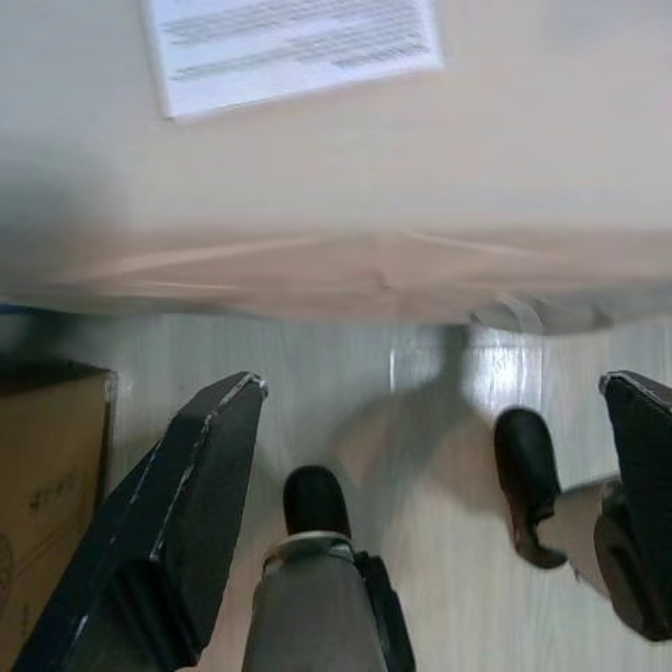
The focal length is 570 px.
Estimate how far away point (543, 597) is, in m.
0.69
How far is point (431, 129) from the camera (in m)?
0.22
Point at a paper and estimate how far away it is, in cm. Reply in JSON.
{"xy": [227, 52], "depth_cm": 21.9}
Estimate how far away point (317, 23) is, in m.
0.22
